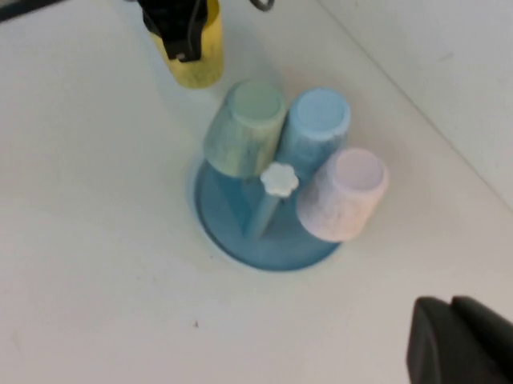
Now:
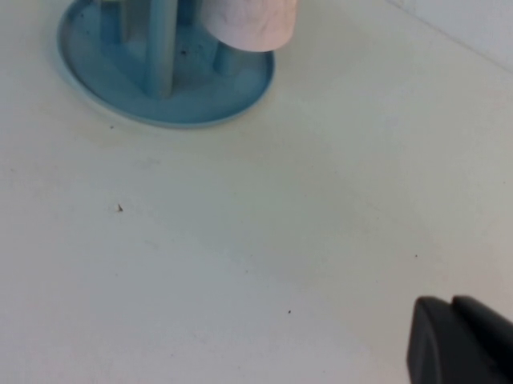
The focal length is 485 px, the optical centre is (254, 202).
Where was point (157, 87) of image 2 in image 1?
[252, 235]
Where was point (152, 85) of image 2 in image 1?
[249, 232]
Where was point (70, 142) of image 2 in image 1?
[181, 264]
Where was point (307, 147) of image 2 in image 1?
[351, 308]
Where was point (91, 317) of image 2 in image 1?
out of view
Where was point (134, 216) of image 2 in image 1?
[205, 334]
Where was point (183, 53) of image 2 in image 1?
[282, 203]
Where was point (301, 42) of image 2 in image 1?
[383, 206]
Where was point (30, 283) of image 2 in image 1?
[128, 366]
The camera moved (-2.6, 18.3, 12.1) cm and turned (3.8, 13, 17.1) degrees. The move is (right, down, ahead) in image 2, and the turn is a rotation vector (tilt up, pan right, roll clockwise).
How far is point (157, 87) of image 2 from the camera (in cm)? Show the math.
Same point in image 1: (252, 235)
Lens distortion: small
Without the rotation = (252, 235) rotated by (-3.8, -13, -17.1) degrees = (156, 284)
Shift in y = 284 - 87 = 197 px
Pixels from centre = 284 - 202 = 82 px
Depth = (focal length * move down - pixels from centre * move ahead) / shift = (485 * 18.3 - 82 * 12.1) / 197 = (8875.5 - 992.2) / 197 = 7883.3 / 197 = 40.0 cm
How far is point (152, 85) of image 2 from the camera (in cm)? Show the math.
Same point in image 1: (249, 232)
Lens distortion: small
Without the rotation = (249, 232) rotated by (-3.8, -13, -17.1) degrees = (152, 282)
Shift in y = 282 - 85 = 197 px
Pixels from centre = 282 - 202 = 80 px
Depth = (focal length * move down - pixels from centre * move ahead) / shift = (485 * 18.3 - 80 * 12.1) / 197 = (8875.5 - 968) / 197 = 7907.5 / 197 = 40.1 cm
